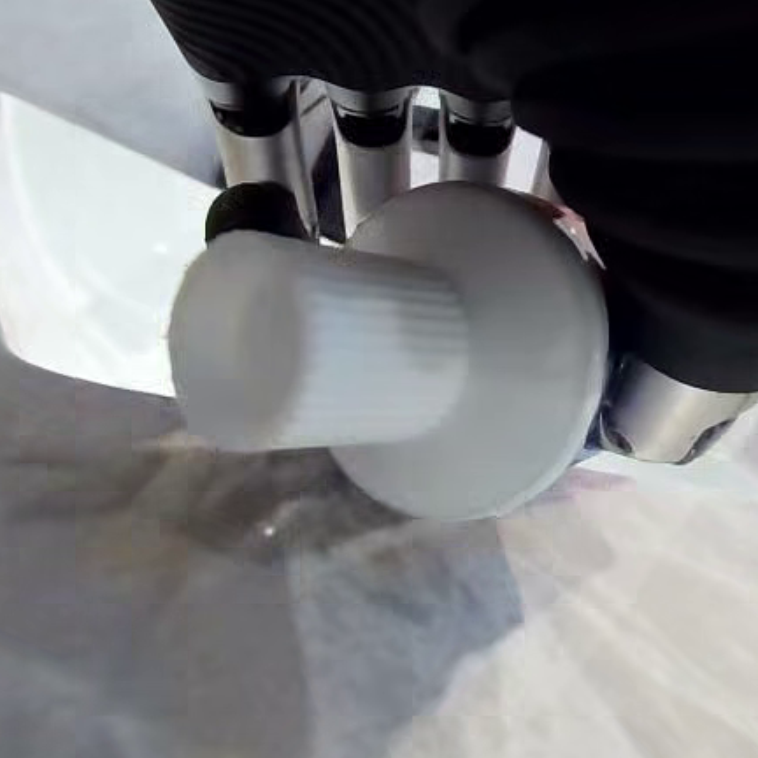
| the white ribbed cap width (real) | 2.5 centimeters |
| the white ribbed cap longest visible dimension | 4.7 centimeters |
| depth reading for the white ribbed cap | 6.0 centimeters |
